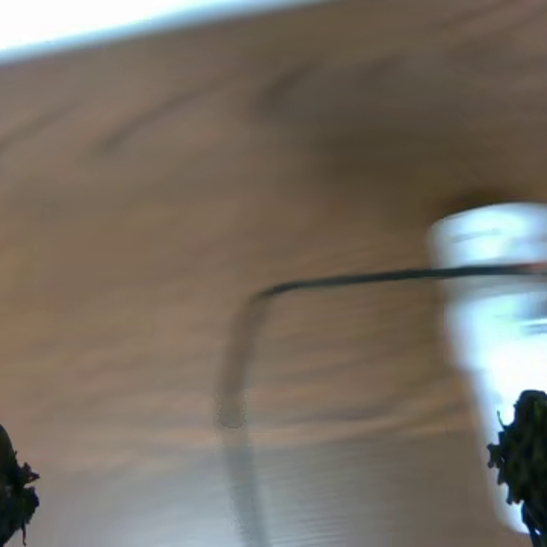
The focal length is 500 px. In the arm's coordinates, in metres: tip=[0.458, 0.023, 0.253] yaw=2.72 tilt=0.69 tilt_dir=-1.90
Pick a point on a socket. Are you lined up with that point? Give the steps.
Socket: pixel (523, 310)
Spot straight below the gripper: (275, 415)
Gap right in the image: about 0.148 m
Gap up in the image: about 0.062 m
Image right, in the arm's axes = (cos(yaw), sin(yaw)) = (cos(2.72), sin(2.72)) = (-0.912, 0.409)
Image up, in the arm's axes = (-sin(yaw), cos(yaw)) = (-0.409, -0.912)
Move = gap right * image right + gap up * image up = 0.148 * (-0.912, 0.409) + 0.062 * (-0.409, -0.912) = (-0.160, 0.004) m
Goal = tip + move = (0.458, 0.023) + (-0.160, 0.004) = (0.298, 0.027) m
Length of the move = sqrt((-0.160)^2 + 0.004^2) = 0.160 m
Lined up (within 0.02 m)? 0.160 >= 0.02, so no
